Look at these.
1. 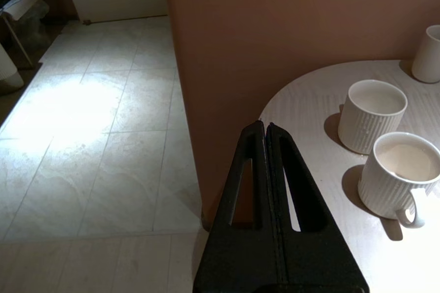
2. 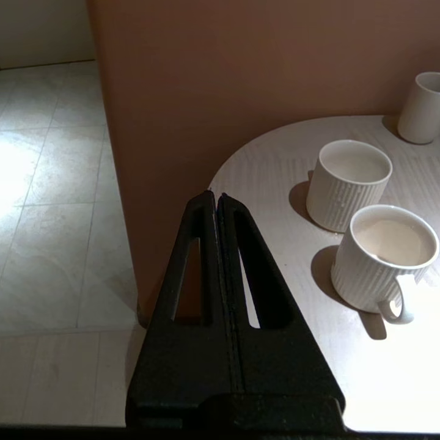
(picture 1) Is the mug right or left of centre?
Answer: Right.
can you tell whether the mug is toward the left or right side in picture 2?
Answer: Right.
